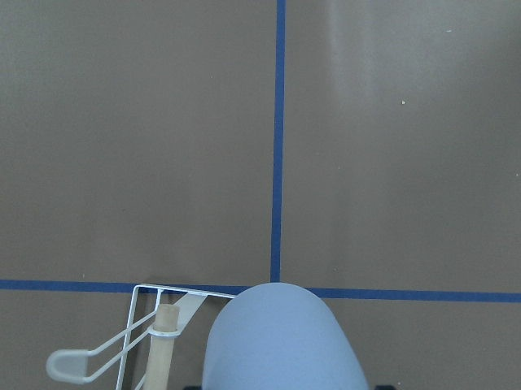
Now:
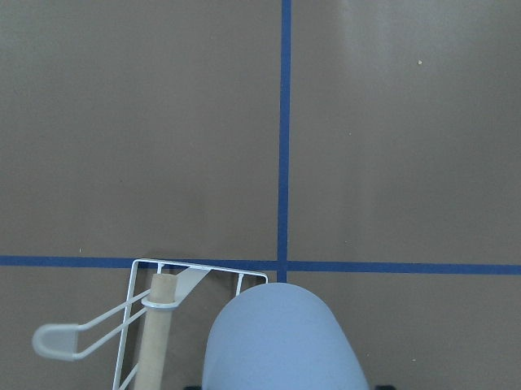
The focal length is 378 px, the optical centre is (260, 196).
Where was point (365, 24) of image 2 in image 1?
[353, 67]
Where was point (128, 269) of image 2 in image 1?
[128, 294]
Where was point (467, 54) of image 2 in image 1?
[447, 95]
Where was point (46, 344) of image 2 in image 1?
[59, 368]
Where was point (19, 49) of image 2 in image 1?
[30, 86]
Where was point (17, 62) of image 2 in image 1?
[28, 98]
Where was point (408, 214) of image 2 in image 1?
[393, 243]
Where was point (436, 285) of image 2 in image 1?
[420, 311]
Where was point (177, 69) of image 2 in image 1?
[178, 106]
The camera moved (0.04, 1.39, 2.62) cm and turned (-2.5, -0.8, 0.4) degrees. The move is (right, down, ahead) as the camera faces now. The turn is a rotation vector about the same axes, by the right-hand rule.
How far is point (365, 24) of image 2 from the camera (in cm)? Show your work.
In image 1: (353, 67)
Lens distortion: small
Corrected for the turn = (353, 67) rotated by (2.5, 0.8, -0.4) degrees = (359, 47)
Disparity in y = 47 − 24 = 23 px
Pixels from centre = 47 − 196 = -149 px
Depth = (focal length × move down − pixels from centre × move ahead) ÷ disparity = (378 × 1.39 − (-149) × 2.62) ÷ 23 = (525.42 − (-390.38)) ÷ 23 = 915.8 ÷ 23 = 39.8 cm
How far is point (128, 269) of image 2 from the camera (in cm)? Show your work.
In image 1: (128, 294)
Lens distortion: small
Corrected for the turn = (128, 294) rotated by (2.5, 0.8, -0.4) degrees = (136, 277)
Disparity in x = 136 − 128 = 8 px, too small to triangulate
Depth ≈ 37.7 cm
